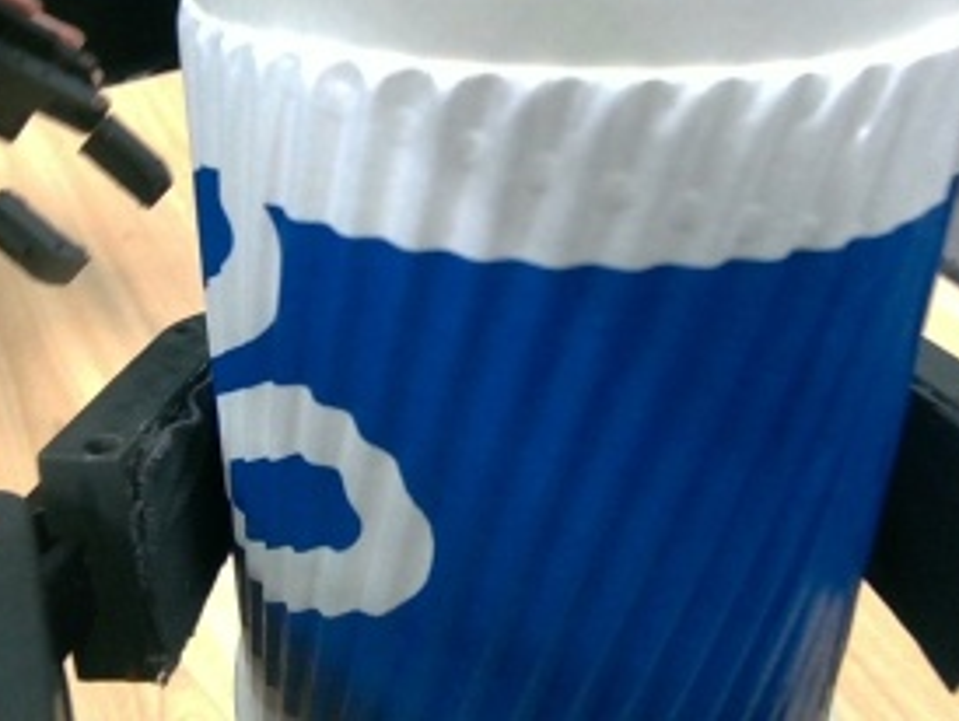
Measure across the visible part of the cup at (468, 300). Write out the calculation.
Real size ≈ 5.8 cm
Edges: (208, 300), (925, 300)
Size in pixels = 925 − 208 = 717 px
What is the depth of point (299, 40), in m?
0.049
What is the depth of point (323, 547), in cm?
6.2
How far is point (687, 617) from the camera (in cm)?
5.9
